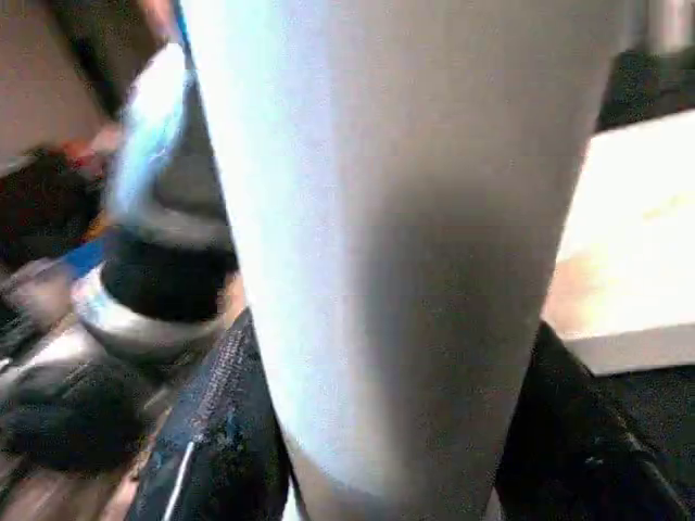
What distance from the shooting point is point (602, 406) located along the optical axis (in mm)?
67

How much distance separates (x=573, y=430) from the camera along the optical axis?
0.214ft

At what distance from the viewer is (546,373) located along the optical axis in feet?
0.242

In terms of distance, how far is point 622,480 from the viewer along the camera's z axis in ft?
0.189

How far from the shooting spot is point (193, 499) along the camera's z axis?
0.057 m

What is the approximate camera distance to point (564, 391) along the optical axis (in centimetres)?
7.0

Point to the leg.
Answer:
[379,216]

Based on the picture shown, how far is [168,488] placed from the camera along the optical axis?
5.6 cm
